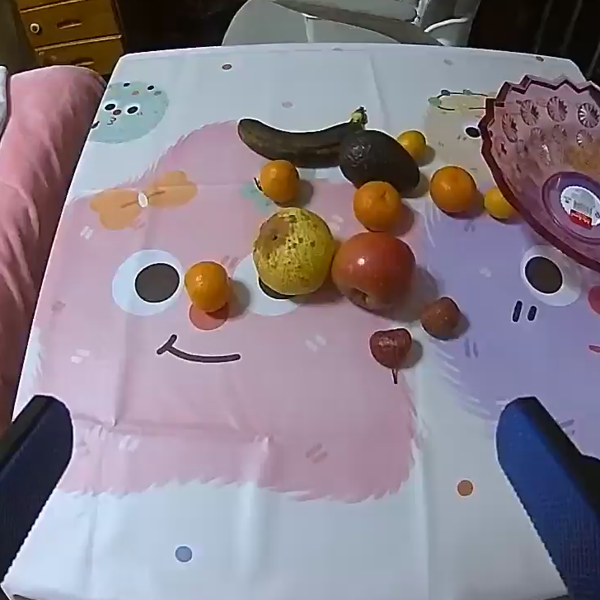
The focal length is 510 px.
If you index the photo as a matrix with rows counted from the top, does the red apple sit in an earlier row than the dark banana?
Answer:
No
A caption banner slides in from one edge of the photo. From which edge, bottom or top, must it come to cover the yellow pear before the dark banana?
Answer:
Bottom
